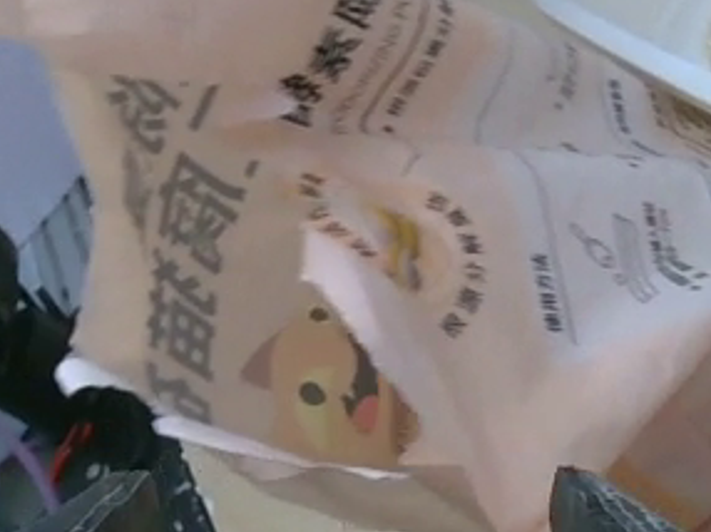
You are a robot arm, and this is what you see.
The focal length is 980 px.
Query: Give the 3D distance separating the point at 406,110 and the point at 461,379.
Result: 0.063m.
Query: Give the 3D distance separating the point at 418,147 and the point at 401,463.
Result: 0.072m.
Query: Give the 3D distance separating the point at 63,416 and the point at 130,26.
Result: 0.442m.
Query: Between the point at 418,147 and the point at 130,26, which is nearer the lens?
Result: The point at 130,26.
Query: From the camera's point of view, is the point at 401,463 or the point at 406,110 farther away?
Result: The point at 406,110.
